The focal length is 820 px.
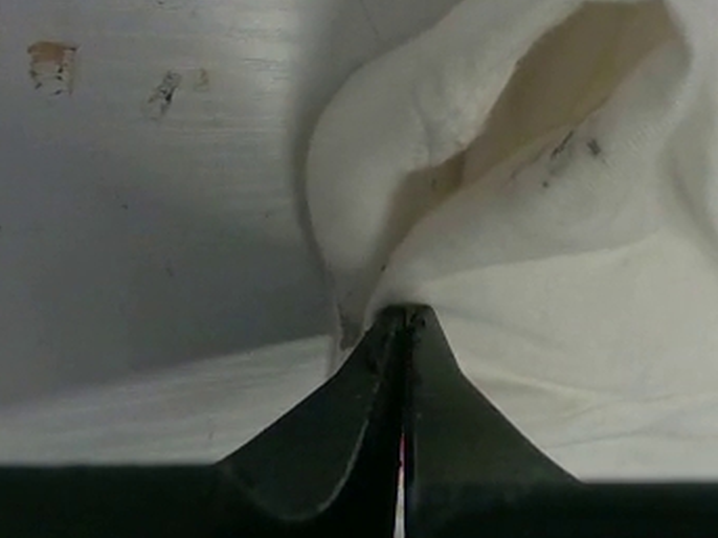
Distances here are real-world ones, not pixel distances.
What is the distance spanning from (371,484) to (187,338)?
0.219ft

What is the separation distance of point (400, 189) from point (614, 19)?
1.78 inches

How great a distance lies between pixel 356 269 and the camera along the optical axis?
0.14 m

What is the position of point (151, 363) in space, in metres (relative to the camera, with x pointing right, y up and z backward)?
(-0.033, -0.015, -0.136)

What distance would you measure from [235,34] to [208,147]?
0.055 feet

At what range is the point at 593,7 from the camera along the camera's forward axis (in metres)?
0.12

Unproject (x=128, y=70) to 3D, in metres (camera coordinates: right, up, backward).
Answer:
(-0.029, 0.025, -0.104)

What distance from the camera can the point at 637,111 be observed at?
13.9cm

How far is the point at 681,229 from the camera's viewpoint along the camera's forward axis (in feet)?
0.57

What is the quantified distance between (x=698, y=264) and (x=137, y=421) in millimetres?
127

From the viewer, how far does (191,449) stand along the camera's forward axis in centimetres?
15.2

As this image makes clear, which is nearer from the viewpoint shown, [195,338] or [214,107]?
[214,107]

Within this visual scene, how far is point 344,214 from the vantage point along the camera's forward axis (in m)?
0.13

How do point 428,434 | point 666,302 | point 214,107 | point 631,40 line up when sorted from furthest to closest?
point 666,302
point 631,40
point 214,107
point 428,434

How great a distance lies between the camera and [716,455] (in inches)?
10.56

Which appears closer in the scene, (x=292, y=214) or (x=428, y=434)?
(x=428, y=434)

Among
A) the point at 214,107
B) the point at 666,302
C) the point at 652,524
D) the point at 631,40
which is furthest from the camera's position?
the point at 666,302

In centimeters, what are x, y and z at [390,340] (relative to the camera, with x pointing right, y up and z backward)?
(0.5, -1.1, -13.0)

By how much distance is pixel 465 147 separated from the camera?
5.25 inches

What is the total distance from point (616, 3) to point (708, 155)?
0.05 metres

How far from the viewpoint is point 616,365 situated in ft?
0.65
